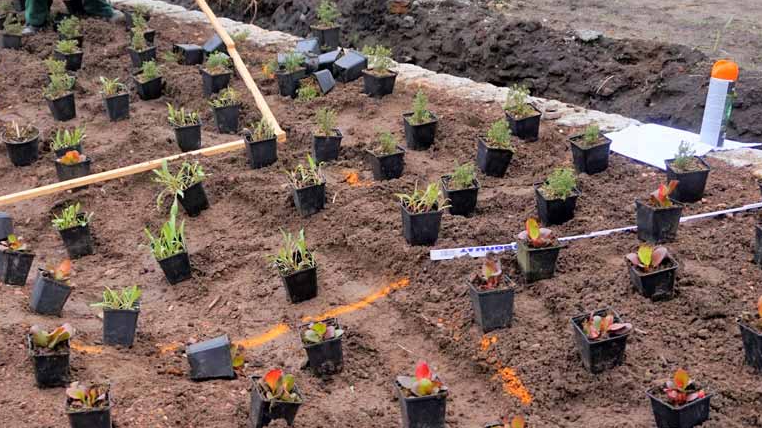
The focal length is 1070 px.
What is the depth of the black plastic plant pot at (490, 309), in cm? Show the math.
Opposite edges: (492, 287), (492, 332)
Real span ≈ 16.0 cm
Span in the image = 332 - 287 = 45 px
Depth = focal length * real span / span in the image = 1070 * 16.0 / 45 = 380.4 cm
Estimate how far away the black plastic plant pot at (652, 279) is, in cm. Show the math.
Opposite edges: (629, 280), (676, 280)
Real span ≈ 17.3 cm
Span in the image = 676 - 629 = 47 px
Depth = focal length * real span / span in the image = 1070 * 17.3 / 47 = 393.9 cm
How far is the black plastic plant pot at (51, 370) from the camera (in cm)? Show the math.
Opposite edges: (32, 368), (71, 368)
Real span ≈ 13.9 cm
Span in the image = 71 - 32 = 39 px
Depth = focal length * real span / span in the image = 1070 * 13.9 / 39 = 381.4 cm
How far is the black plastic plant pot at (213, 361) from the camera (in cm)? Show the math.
Opposite edges: (185, 358), (233, 358)
Real span ≈ 17.0 cm
Span in the image = 233 - 185 = 48 px
Depth = focal length * real span / span in the image = 1070 * 17.0 / 48 = 379.0 cm
